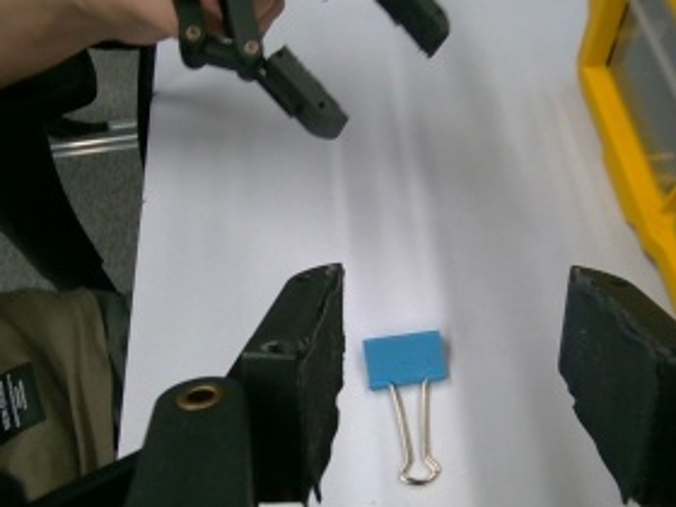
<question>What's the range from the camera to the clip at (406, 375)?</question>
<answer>Approximately 27.1 centimetres.</answer>
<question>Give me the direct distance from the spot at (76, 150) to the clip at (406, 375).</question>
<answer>I get 124.2 centimetres.</answer>
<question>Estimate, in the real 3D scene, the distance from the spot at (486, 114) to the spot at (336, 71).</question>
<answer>roughly 12.0 centimetres</answer>
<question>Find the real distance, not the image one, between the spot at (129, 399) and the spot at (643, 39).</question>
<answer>About 35.2 centimetres.</answer>
